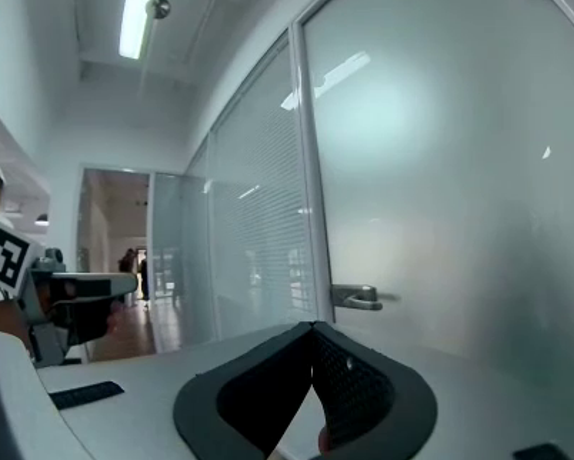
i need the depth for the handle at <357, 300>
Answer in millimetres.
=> 607mm
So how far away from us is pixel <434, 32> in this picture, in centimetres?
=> 36.4cm
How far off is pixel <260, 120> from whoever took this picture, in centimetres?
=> 104.9cm
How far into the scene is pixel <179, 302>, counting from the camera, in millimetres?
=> 2511mm
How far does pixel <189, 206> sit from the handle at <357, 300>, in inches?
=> 85.1in
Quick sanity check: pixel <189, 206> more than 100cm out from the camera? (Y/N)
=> Y
